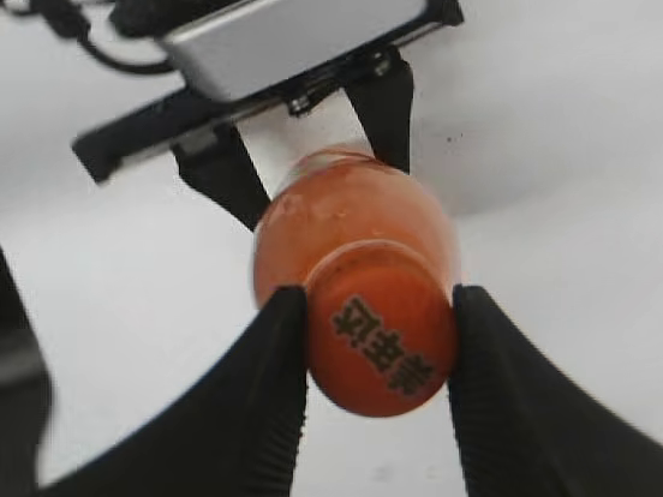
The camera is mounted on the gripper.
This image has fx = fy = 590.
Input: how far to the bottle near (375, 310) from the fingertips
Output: 0.015 m
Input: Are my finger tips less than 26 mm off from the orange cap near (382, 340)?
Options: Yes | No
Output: Yes
